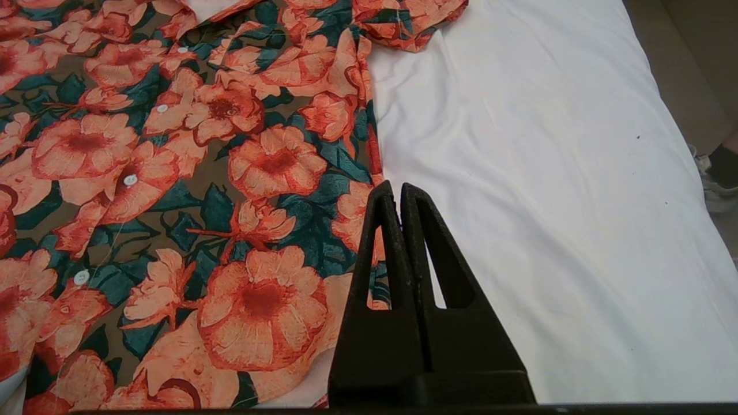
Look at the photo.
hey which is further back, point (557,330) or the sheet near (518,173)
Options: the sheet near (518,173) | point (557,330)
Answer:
the sheet near (518,173)
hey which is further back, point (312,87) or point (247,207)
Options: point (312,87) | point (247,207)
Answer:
point (312,87)
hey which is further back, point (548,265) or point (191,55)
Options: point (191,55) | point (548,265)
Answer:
point (191,55)
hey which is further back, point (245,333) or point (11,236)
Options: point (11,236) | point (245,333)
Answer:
point (11,236)
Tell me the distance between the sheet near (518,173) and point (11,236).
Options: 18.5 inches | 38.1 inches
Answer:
18.5 inches
